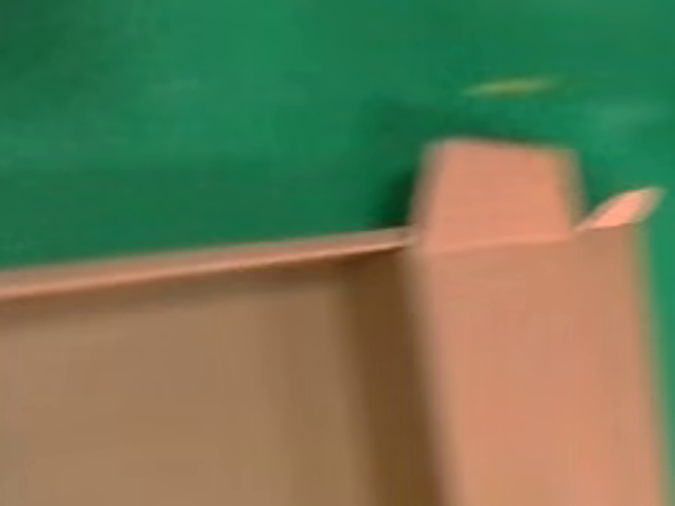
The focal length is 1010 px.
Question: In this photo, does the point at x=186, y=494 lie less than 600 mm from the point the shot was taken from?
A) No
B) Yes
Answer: B

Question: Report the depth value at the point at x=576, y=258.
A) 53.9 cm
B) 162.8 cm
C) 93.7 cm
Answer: A

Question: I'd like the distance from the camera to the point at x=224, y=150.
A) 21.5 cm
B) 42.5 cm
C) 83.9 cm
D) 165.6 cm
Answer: B

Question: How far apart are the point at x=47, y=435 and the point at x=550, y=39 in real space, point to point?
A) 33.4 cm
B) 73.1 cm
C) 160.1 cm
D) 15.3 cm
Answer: A

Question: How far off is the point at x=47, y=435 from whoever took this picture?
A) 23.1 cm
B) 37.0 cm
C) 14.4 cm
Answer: B

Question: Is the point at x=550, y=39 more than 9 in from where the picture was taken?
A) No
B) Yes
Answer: B

